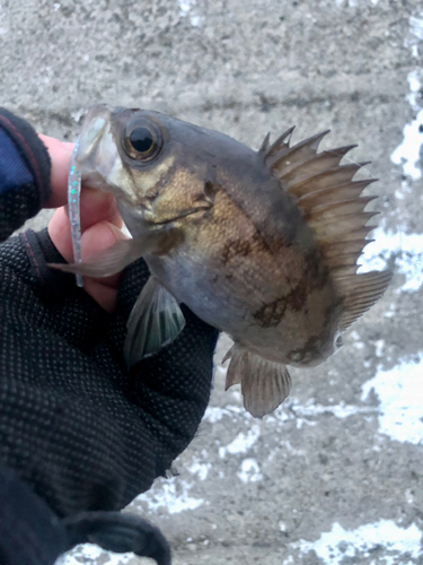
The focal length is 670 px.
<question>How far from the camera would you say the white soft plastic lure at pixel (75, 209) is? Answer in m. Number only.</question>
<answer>0.23</answer>
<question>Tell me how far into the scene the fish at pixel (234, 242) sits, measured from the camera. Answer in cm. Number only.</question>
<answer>22</answer>
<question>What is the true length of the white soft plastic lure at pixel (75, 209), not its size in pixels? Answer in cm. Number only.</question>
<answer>5</answer>
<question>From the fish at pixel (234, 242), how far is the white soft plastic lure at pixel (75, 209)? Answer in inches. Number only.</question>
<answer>2</answer>
